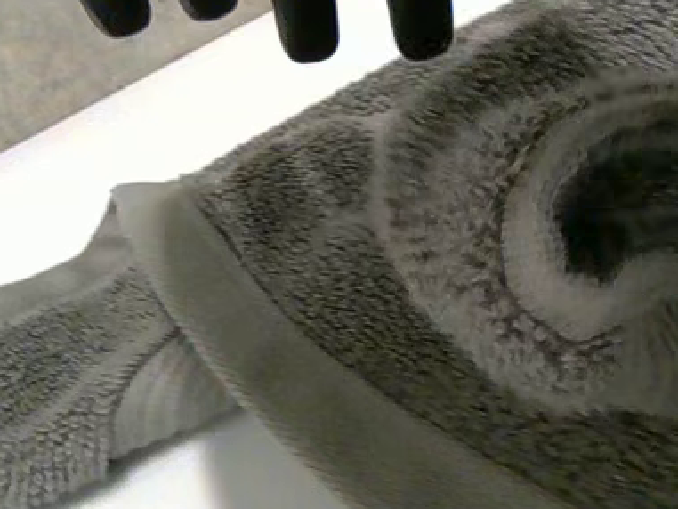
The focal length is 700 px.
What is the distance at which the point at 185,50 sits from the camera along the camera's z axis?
652 mm

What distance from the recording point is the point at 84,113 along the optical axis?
2.061 ft

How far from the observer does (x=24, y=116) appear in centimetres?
63.7

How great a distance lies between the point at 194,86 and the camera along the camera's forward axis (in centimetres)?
55.5

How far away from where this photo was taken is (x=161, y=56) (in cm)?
64.9

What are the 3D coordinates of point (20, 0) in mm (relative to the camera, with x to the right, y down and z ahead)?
(-265, -213, 602)

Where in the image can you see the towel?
(468, 314)

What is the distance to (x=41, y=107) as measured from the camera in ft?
2.10

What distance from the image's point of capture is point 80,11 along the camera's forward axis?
0.62 m

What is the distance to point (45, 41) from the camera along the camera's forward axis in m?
0.62
